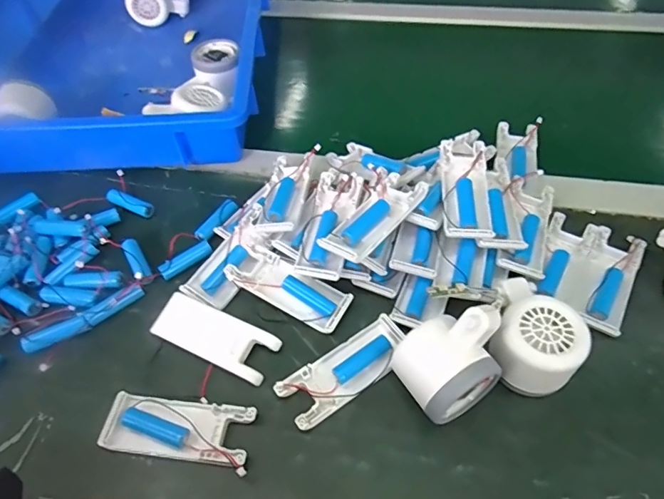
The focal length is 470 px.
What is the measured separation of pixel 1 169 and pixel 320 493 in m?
0.473

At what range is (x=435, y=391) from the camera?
0.998ft

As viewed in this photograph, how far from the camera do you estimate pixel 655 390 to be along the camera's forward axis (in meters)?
0.347

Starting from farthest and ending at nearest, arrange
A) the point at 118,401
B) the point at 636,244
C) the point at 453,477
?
the point at 636,244
the point at 118,401
the point at 453,477

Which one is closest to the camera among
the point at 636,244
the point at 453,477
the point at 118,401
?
the point at 453,477

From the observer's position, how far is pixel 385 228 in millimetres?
382

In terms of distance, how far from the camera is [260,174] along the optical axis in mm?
496

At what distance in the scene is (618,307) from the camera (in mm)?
377

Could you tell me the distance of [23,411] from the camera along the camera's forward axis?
361 millimetres

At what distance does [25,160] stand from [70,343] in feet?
0.761

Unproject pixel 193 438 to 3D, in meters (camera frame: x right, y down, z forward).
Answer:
(-0.100, 0.136, 0.338)

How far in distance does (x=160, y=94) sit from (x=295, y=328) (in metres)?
0.333

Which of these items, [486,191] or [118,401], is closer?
[118,401]

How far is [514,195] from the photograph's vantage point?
435mm

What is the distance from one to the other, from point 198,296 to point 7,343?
0.536 feet

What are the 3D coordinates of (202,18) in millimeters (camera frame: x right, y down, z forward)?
(-200, -357, 727)

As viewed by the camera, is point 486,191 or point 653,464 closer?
point 653,464

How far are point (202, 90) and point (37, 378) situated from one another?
0.302 meters

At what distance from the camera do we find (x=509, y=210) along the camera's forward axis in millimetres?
411

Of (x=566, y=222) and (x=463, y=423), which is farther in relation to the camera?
(x=566, y=222)

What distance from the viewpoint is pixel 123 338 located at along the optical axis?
0.396 m

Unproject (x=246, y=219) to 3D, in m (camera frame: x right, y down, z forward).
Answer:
(-0.079, -0.027, 0.434)

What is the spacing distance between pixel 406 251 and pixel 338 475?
0.601 feet
